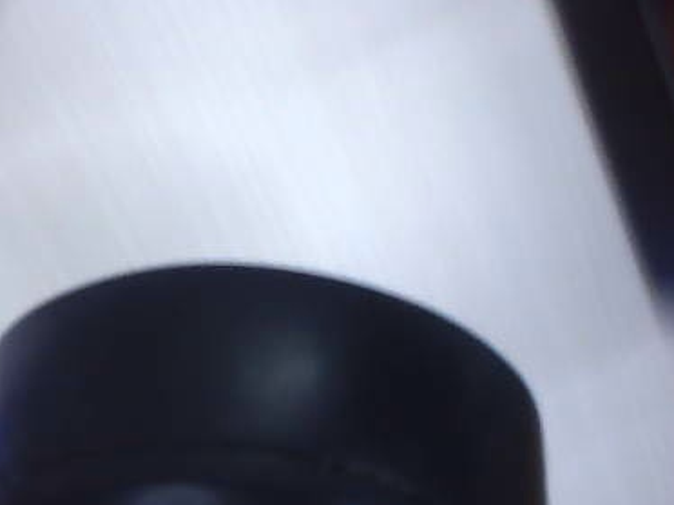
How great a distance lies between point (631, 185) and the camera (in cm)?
19.5

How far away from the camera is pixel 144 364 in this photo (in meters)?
0.075

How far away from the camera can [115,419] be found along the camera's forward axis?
2.87 inches

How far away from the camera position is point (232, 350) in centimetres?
7.3

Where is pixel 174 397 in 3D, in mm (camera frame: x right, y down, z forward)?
(-14, 13, 72)

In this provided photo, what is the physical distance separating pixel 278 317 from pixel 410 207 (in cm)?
12.4

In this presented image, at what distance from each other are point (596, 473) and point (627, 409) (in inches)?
0.72

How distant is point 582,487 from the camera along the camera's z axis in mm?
213

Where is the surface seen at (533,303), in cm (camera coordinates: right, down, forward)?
(4.9, 1.3, 20.4)

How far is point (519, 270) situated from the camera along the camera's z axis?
0.202 m

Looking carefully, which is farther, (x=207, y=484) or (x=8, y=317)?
(x=8, y=317)

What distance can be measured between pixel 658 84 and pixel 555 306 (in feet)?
0.197

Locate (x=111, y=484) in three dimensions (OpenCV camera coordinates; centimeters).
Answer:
(-1.9, 2.0, 7.1)

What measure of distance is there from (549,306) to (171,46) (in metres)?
0.109

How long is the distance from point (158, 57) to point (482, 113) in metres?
0.075

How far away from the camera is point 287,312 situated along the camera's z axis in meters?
0.076

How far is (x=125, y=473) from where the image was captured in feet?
0.232

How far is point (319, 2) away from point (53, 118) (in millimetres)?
64

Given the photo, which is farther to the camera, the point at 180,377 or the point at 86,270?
the point at 86,270

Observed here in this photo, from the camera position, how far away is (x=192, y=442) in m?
0.070

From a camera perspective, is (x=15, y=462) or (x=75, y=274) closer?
(x=15, y=462)
